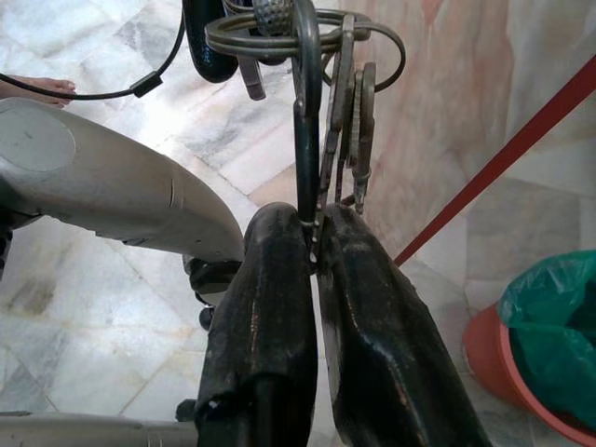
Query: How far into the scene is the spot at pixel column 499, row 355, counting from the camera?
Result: 601 mm.
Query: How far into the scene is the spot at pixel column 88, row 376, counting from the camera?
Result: 836 mm.
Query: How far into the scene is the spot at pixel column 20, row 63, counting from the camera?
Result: 1216 mm.
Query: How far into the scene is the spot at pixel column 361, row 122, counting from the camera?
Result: 83 mm.
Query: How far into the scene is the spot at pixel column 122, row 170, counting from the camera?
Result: 290 mm.
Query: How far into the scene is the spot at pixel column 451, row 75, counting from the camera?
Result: 296 mm.
